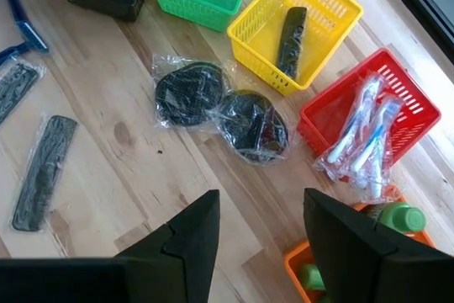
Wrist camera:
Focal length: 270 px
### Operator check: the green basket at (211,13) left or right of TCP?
left

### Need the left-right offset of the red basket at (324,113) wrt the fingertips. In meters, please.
right by 0.103 m

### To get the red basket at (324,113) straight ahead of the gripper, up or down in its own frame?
down

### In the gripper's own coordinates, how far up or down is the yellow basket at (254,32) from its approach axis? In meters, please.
up by 0.078 m

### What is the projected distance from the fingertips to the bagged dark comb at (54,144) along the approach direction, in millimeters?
192 mm

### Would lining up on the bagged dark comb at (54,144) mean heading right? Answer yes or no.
no

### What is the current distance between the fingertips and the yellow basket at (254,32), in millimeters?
315 mm

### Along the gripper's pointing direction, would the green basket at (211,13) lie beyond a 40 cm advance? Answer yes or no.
no

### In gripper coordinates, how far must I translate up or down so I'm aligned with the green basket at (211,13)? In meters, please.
up by 0.097 m

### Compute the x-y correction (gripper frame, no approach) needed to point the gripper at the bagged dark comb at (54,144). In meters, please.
left by 0.219 m; down by 0.043 m

